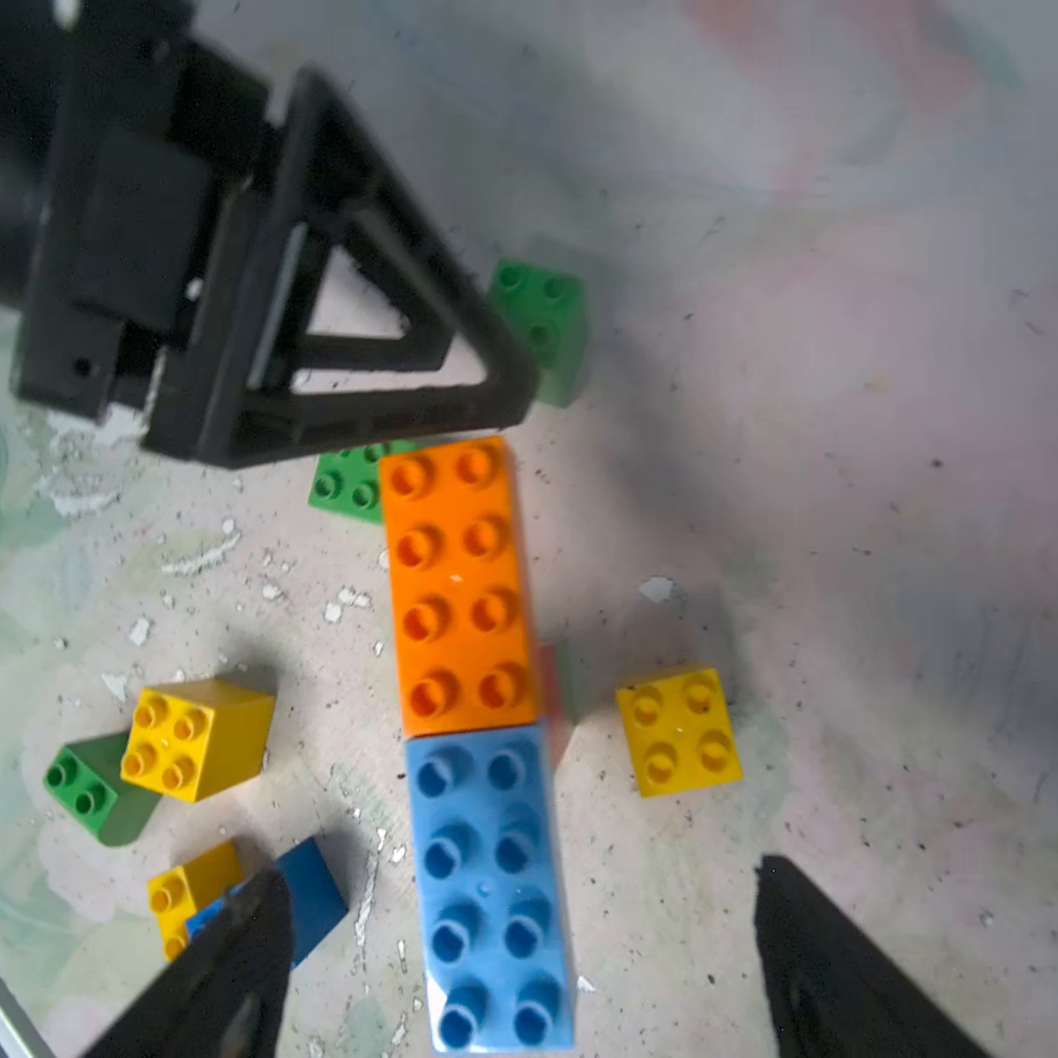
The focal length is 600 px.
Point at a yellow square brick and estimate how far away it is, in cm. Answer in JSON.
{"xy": [681, 733], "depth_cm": 18.5}
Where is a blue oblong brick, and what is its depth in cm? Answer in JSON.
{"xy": [492, 889], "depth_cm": 13.1}
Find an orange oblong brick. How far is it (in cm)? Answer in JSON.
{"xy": [461, 587], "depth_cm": 13.9}
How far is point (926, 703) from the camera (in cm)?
20.9
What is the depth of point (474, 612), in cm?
13.8
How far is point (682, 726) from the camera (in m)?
0.18
